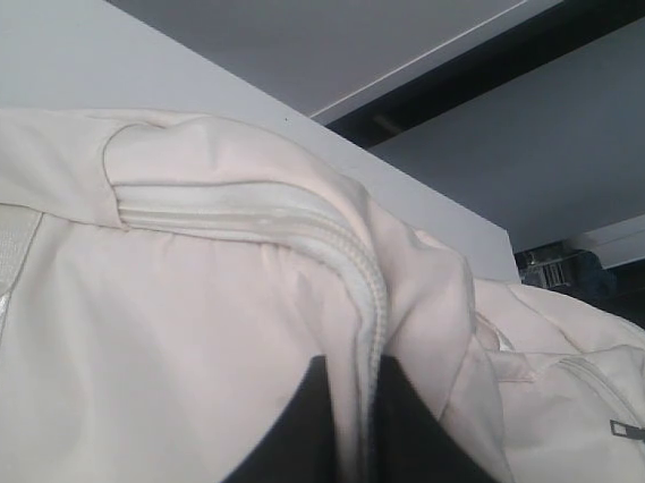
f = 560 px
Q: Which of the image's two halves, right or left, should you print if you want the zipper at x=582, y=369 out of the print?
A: left
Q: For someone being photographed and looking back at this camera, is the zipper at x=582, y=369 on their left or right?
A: left
